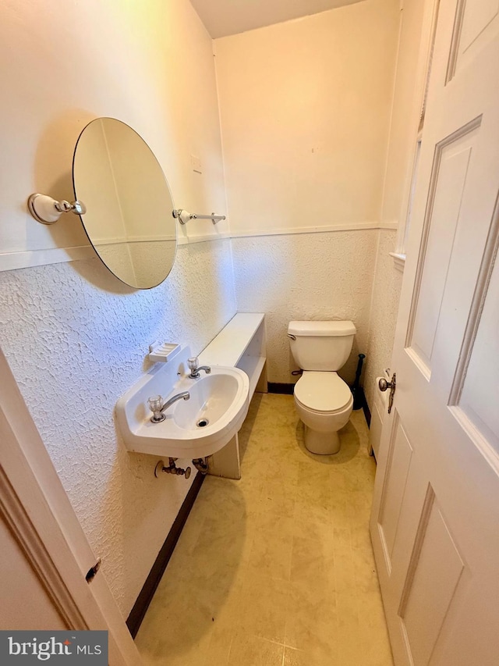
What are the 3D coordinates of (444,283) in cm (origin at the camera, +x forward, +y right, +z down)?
(59, 44, -11)

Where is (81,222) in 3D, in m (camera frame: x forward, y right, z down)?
(0.74, -0.47, -0.31)

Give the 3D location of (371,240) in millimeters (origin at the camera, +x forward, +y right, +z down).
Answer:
(1765, 823, -626)

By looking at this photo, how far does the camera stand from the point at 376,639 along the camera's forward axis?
950 mm

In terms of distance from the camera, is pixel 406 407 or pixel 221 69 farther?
pixel 221 69

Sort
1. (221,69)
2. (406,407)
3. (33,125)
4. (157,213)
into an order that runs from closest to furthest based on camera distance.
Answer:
(33,125) → (406,407) → (157,213) → (221,69)

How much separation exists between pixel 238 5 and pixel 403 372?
195cm

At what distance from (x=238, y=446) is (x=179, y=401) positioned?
0.70 metres

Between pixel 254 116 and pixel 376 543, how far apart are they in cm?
240

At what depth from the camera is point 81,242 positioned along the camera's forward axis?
0.75m

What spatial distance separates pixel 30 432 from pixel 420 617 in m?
1.06

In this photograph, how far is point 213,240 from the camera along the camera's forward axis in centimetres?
167

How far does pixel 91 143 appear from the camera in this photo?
766mm

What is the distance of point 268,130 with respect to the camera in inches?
66.0

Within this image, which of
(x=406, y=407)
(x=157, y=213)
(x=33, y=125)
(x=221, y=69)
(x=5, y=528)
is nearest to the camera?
(x=5, y=528)

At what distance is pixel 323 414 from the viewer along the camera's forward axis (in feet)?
4.99

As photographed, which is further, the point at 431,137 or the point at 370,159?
the point at 370,159

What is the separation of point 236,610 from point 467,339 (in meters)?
1.31

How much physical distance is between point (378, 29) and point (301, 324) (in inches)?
66.3

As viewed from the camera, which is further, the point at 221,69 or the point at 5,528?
the point at 221,69

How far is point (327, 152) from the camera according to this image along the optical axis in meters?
1.66

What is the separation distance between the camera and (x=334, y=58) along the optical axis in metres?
1.49

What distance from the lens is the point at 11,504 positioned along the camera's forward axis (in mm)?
388
